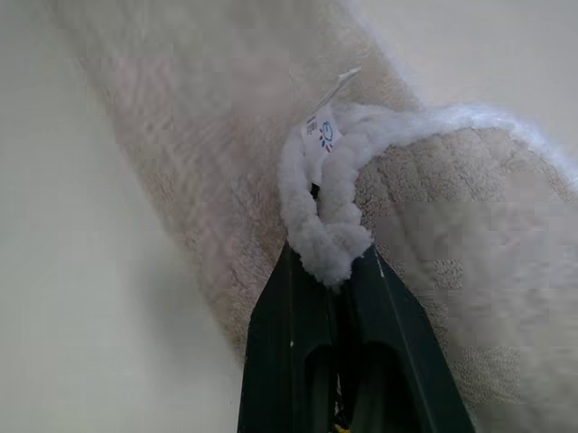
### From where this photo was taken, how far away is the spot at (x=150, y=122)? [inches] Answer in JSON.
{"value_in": 4.7}

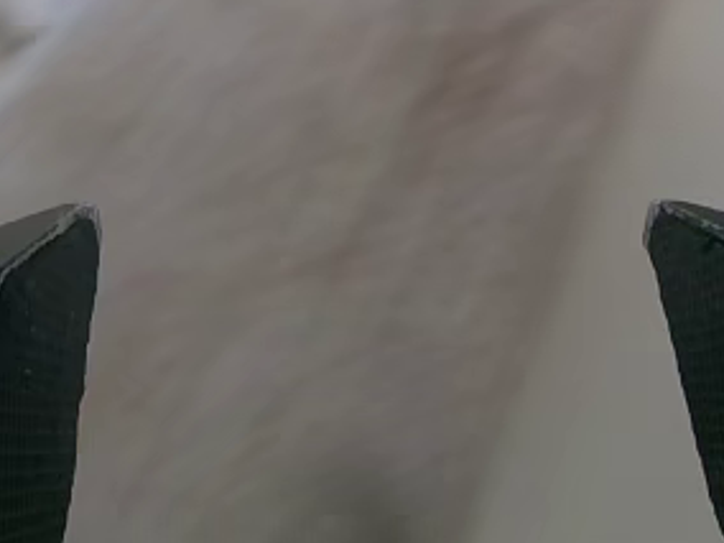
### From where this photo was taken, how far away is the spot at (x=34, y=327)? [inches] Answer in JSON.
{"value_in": 3.2}

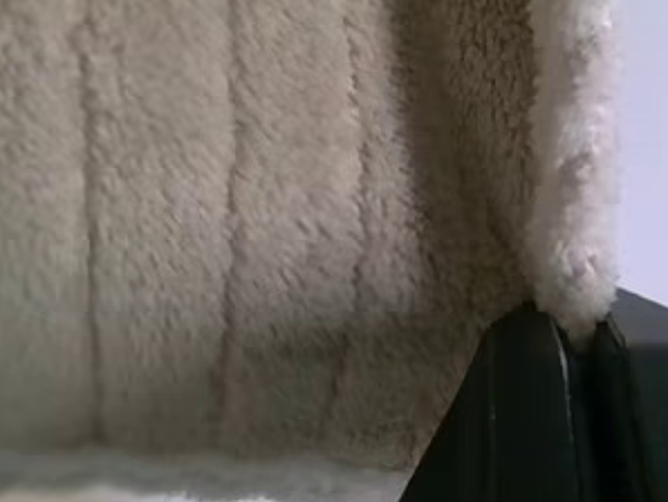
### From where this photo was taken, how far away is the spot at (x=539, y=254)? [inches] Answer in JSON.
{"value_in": 3.3}

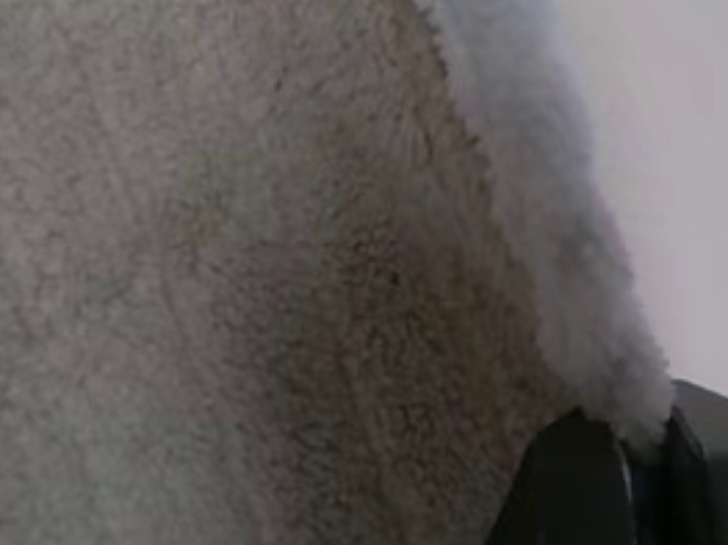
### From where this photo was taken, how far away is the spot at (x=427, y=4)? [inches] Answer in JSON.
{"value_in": 3.9}

